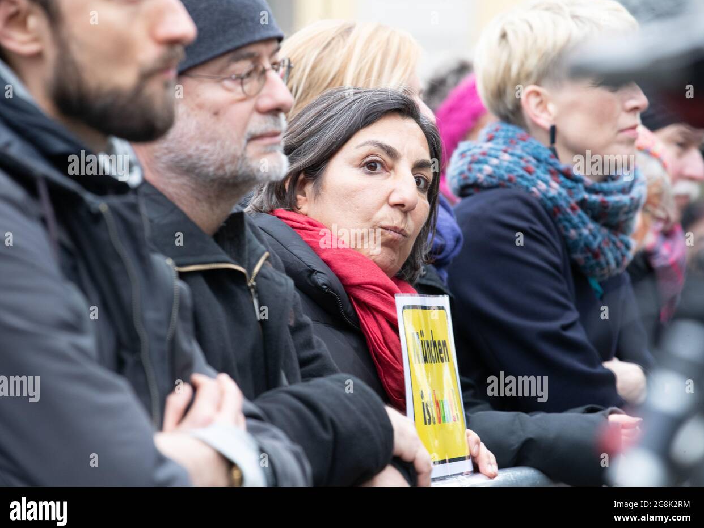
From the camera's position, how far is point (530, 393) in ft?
25.7

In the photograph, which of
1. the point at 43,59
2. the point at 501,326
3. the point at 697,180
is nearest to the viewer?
the point at 43,59

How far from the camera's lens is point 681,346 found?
7.66 feet

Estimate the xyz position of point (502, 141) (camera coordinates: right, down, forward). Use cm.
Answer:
(64, -52, 871)

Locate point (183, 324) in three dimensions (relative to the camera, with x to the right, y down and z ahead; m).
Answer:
(-0.35, 0.13, 4.32)

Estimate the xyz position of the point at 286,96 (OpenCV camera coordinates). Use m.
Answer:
(-0.17, -0.43, 5.29)

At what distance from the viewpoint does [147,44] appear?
4.04m

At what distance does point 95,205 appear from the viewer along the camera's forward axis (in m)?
3.76

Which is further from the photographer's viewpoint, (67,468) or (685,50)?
(67,468)

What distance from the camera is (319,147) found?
691cm

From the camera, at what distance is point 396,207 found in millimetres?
6887

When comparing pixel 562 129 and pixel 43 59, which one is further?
pixel 562 129

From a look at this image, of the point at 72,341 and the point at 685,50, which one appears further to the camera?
the point at 72,341

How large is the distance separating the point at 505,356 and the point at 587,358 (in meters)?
0.31

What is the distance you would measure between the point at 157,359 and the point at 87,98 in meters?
0.51

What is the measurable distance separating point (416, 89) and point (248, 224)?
241cm

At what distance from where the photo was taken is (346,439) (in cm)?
461

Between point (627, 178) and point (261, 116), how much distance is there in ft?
12.8

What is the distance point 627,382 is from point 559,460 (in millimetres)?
1337

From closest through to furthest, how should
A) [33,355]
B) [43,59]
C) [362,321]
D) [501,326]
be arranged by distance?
[33,355] → [43,59] → [362,321] → [501,326]

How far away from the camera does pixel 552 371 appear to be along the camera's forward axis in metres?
7.73

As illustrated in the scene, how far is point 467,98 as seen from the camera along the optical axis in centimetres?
1134

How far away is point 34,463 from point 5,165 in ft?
1.76
